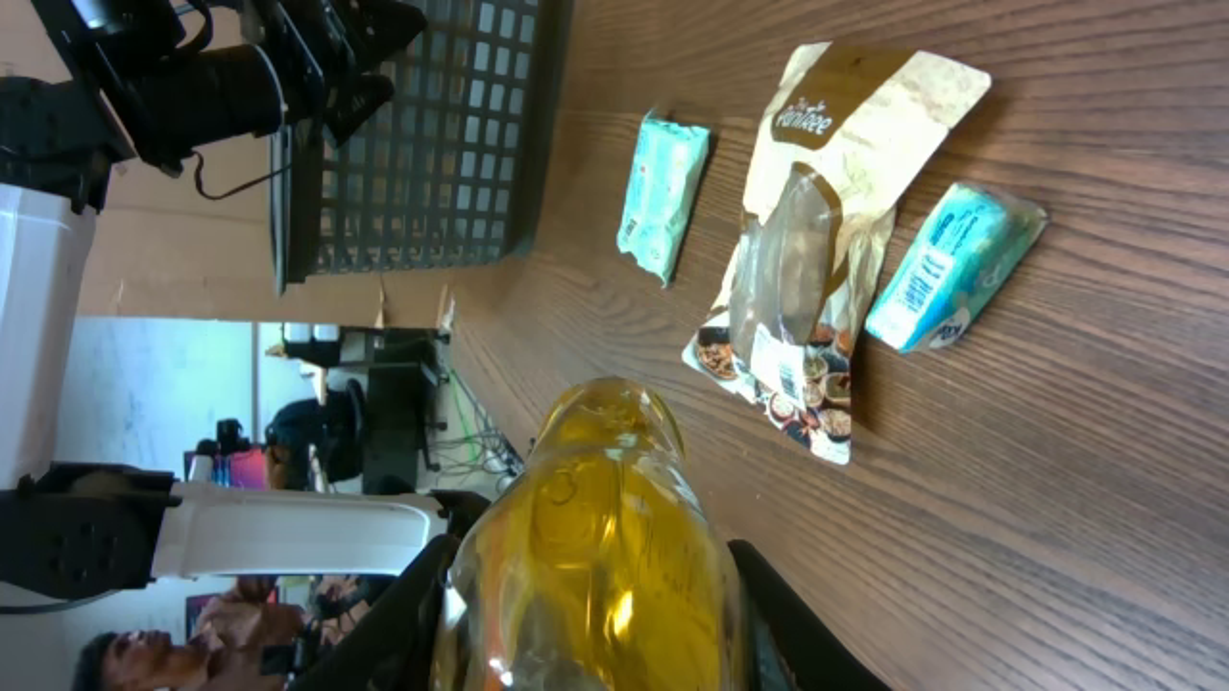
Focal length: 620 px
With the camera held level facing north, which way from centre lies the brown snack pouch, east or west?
East.
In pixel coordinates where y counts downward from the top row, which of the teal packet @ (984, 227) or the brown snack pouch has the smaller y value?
The brown snack pouch.
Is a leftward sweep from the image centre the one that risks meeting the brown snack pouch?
No.
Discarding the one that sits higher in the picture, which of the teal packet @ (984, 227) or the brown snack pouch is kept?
The teal packet.
